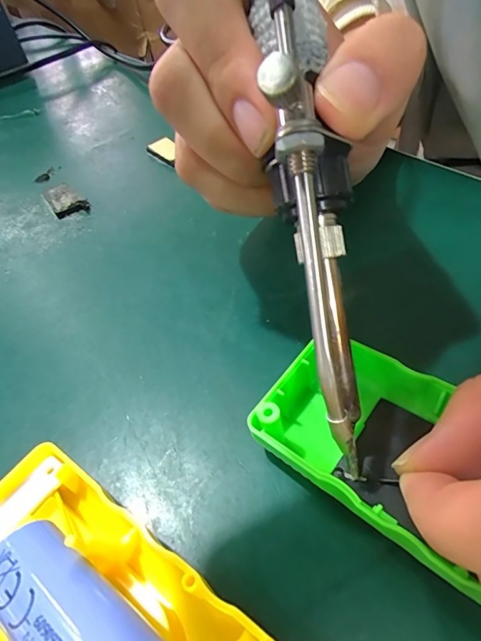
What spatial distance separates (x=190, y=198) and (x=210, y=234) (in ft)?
0.113

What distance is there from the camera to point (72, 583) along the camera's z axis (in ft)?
0.252

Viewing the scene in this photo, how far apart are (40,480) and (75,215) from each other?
0.153 meters

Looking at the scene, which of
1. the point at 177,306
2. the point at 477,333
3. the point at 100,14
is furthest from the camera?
the point at 100,14

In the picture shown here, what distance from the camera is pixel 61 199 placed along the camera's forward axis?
0.728 ft

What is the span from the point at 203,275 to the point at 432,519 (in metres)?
0.128

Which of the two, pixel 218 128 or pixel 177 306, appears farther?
pixel 177 306

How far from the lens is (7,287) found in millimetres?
182

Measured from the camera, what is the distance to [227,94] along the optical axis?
93mm

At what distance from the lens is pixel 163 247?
18.9 cm

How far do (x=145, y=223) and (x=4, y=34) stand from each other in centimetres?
33.3

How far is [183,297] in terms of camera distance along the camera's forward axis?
0.167m

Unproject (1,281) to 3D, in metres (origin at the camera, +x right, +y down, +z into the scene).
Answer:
(-0.114, -0.019, 0.185)

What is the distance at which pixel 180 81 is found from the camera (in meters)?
0.096

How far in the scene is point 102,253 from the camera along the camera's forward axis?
0.193 metres

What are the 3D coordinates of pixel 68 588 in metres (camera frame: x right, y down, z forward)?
(-0.034, 0.052, 0.076)

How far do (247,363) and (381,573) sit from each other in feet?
0.241

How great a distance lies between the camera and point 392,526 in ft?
0.279

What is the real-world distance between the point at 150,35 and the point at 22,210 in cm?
68.7

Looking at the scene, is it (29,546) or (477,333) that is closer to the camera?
(29,546)

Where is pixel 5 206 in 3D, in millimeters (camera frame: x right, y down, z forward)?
(-139, -67, 230)

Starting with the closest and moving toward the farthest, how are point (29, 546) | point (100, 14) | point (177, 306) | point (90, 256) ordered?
point (29, 546) → point (177, 306) → point (90, 256) → point (100, 14)
